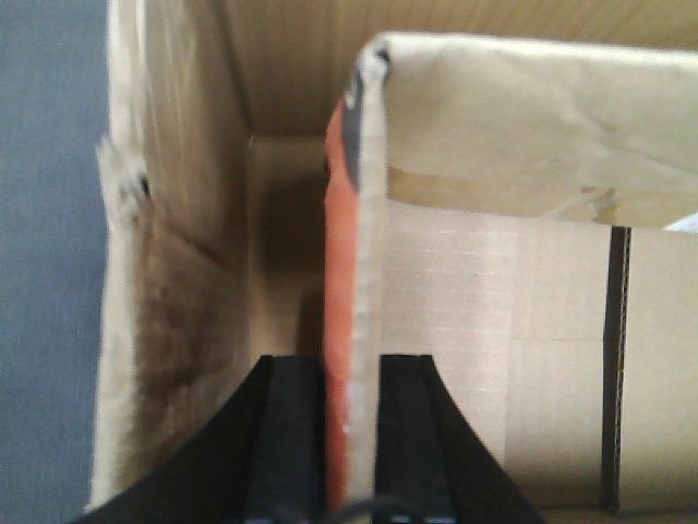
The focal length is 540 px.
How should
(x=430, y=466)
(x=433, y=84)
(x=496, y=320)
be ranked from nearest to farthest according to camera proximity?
(x=430, y=466) < (x=433, y=84) < (x=496, y=320)

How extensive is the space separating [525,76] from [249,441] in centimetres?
7.3

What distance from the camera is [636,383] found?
0.28 meters

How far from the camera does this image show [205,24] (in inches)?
5.38

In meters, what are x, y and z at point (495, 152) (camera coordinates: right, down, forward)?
(0.041, -0.021, 0.137)

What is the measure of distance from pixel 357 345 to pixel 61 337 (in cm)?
29.0

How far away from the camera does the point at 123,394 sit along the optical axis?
9.5 centimetres

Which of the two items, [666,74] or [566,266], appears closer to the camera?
[666,74]

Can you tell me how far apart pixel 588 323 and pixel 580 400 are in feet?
0.13

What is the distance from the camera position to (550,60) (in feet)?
0.29

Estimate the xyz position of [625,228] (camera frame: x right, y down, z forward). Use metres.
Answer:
(0.154, -0.004, 0.288)

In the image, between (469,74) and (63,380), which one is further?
(63,380)

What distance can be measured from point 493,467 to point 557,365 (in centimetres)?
23.6

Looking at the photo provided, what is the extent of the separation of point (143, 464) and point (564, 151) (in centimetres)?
11.6

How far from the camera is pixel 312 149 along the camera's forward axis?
0.28 meters

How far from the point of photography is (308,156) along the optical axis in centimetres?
28.2

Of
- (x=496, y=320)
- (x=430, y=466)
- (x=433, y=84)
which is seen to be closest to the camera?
(x=430, y=466)

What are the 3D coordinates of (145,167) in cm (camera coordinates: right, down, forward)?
(-3.3, -1.2, 9.4)

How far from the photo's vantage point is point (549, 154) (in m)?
0.14

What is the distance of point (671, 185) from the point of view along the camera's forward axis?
16.5 centimetres

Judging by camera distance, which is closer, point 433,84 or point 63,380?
point 433,84

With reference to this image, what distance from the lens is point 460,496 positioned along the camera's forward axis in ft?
0.22

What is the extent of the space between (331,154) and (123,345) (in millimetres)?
51
